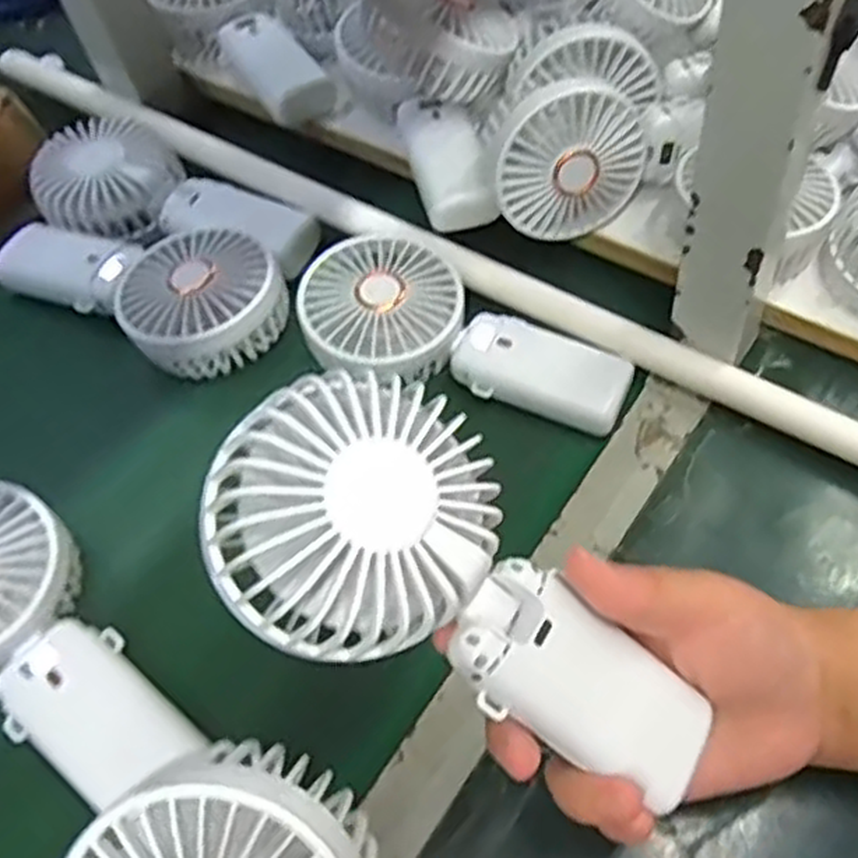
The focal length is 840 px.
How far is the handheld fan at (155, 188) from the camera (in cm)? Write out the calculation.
Edge pixels: (31, 163), (321, 228)
Actual span ≈ 18.3 cm
Span in pixels = √((321 − 31)² + (228 − 163)²) = 297 px
Distance = focal length × actual span / span in pixels = 840 × 18.3 / 297 = 51.8 cm
